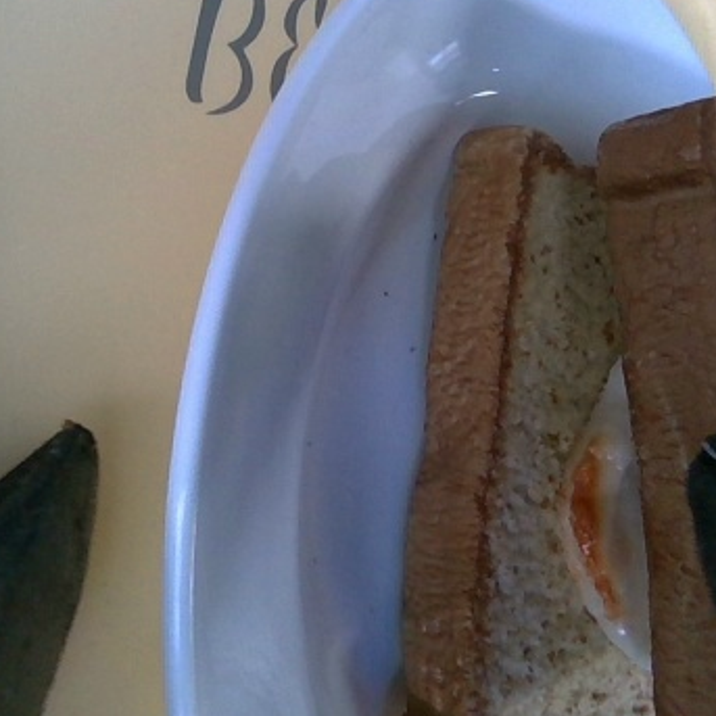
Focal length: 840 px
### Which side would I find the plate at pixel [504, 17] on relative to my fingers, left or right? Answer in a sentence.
To center on the plate at pixel [504, 17], the arm must translate right.

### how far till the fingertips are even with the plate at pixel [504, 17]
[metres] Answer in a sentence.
The axial distance from the jaws to the plate at pixel [504, 17] is 0.066 m.

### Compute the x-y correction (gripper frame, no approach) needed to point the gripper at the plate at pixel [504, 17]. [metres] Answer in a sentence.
To center the plate at pixel [504, 17] on the tool axis, the gripper moves 0.025 m to the right and 0.038 m up.

